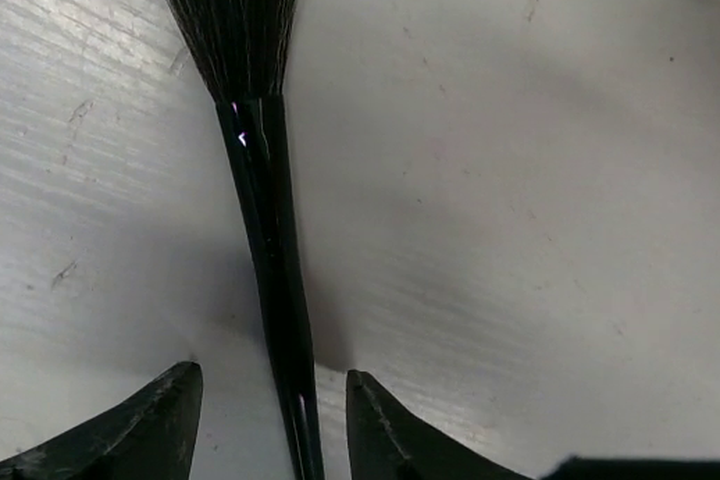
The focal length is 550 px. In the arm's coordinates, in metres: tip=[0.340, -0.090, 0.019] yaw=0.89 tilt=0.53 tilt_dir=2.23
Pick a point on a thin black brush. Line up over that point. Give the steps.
Thin black brush: at (234, 21)
Spot straight below the gripper: (269, 379)
Error right in the picture ≈ -0.007 m
Error up in the picture ≈ 0.085 m
Picture right, in the arm's axes = (cos(yaw), sin(yaw)) = (cos(0.89), sin(0.89)) = (0.629, 0.777)
Picture up, in the arm's axes = (-sin(yaw), cos(yaw)) = (-0.777, 0.629)
Move = error right × picture right + error up × picture up = -0.007 × (0.629, 0.777) + 0.085 × (-0.777, 0.629) = (-0.070, 0.048) m
Target = tip + move = (0.340, -0.090) + (-0.070, 0.048) = (0.270, -0.042) m
Length of the move = √((-0.070)² + 0.048²) = 0.085 m
Already lined up (within 0.02 m)? 0.085 ≥ 0.02, so no
